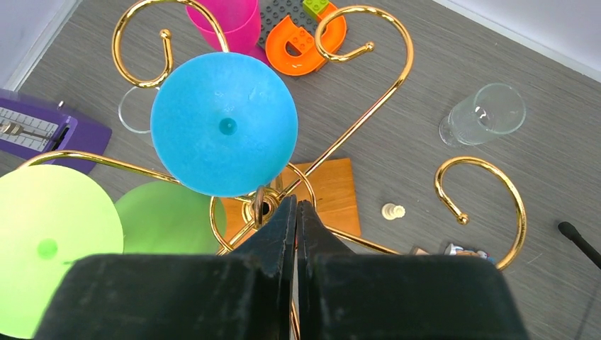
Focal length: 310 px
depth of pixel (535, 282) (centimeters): 46.6
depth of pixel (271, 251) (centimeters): 8.2
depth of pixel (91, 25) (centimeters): 52.3
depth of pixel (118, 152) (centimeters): 49.3
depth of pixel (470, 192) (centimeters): 48.4
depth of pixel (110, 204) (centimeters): 13.6
